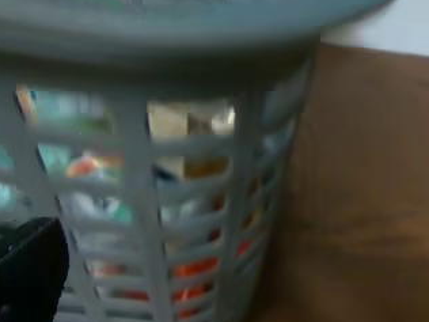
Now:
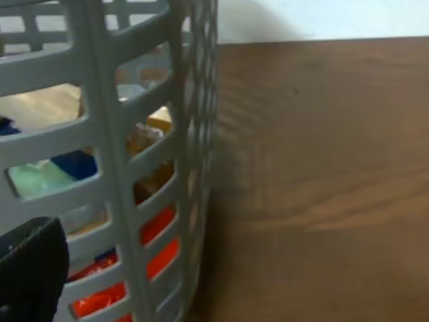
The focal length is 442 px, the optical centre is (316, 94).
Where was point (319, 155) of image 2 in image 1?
[365, 177]
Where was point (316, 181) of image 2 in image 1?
[359, 203]
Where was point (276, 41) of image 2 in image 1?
[341, 45]
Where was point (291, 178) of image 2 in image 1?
[337, 195]
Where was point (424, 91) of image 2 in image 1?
out of view
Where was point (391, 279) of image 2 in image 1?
[409, 312]
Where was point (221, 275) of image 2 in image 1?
[268, 275]
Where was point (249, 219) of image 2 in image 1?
[296, 228]
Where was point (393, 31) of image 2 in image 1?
out of view
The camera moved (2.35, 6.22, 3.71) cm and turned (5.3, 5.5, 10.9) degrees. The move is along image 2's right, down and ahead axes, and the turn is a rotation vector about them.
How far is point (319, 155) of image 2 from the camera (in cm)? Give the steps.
Same point in image 1: (365, 177)
Lens distortion: small
With the camera's turn undone = (365, 177) rotated by (-5.3, -5.5, -10.9) degrees = (342, 212)
Disparity in y = 212 − 155 = 57 px
Pixels from centre = 212 − 94 = 118 px
Depth = (focal length × move down − pixels from centre × move ahead) / disparity = (442 × 6.22 − 118 × 3.71) / 57 = (2749.24 − 437.78) / 57 = 2311.46 / 57 = 40.6 cm
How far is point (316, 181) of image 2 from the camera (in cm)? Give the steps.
Same point in image 1: (359, 203)
Lens distortion: small
With the camera's turn undone = (359, 203) rotated by (-5.3, -5.5, -10.9) degrees = (341, 240)
Disparity in y = 240 − 181 = 59 px
Pixels from centre = 240 − 94 = 146 px
Depth = (focal length × move down − pixels from centre × move ahead) / disparity = (442 × 6.22 − 146 × 3.71) / 59 = (2749.24 − 541.66) / 59 = 2207.58 / 59 = 37.4 cm
